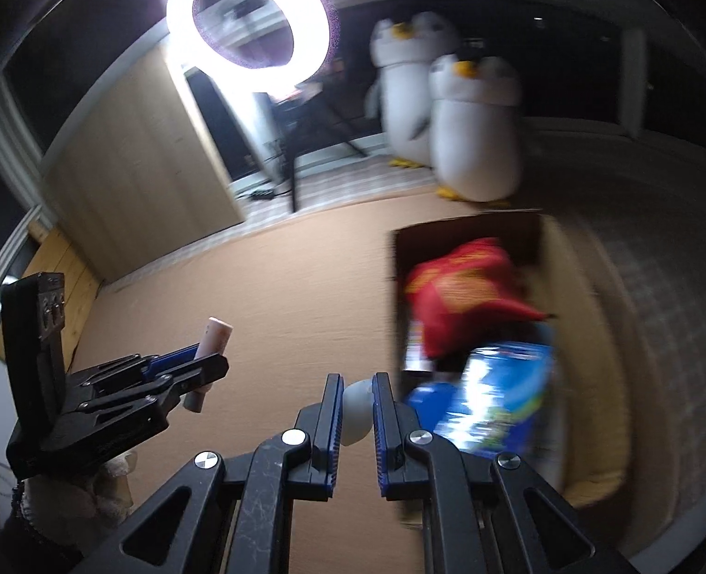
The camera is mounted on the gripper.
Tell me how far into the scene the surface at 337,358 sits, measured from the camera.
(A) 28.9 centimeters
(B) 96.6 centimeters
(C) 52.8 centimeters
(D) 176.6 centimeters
(A) 28.9 centimeters
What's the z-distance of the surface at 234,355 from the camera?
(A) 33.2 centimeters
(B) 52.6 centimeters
(A) 33.2 centimeters
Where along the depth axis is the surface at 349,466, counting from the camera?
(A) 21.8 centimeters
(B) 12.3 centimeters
(A) 21.8 centimeters
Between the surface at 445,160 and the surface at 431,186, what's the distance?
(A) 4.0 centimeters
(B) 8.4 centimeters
(B) 8.4 centimeters
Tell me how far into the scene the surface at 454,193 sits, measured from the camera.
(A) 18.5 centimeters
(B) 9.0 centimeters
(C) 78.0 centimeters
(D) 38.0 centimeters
(D) 38.0 centimeters
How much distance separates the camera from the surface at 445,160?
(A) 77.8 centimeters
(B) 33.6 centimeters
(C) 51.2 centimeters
(B) 33.6 centimeters
